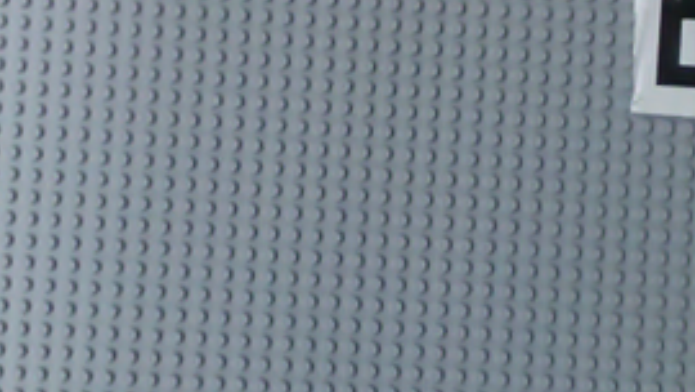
What's the depth of the point at [541, 184] in this frame?
=> Roughly 425 mm.
Say the depth of the point at [338, 161].
=> Roughly 429 mm.
Based on this photo, what's the distance between the point at [34, 264] and the point at [114, 55]?
=> Roughly 81 mm.
The point at [312, 352] — depth?
=> Roughly 426 mm.
Is distance camera to the point at [114, 55] smaller than 310 mm? Reply YES or NO.
=> NO.
